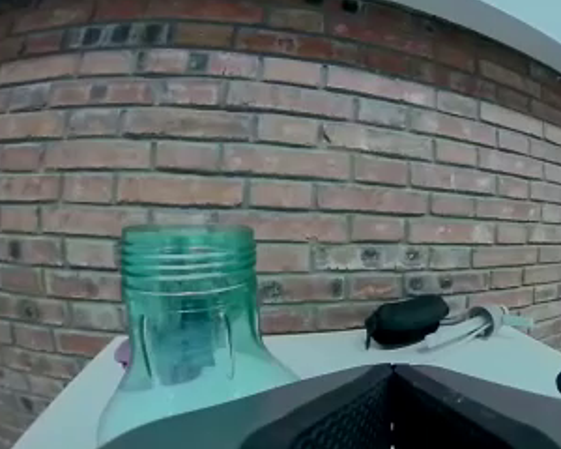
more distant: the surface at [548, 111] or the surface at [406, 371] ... The surface at [548, 111]
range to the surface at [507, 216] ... 53.5 cm
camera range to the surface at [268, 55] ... 51.7 cm
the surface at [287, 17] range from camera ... 51.2 cm
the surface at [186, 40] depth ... 51.6 cm
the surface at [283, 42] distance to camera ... 51.5 cm
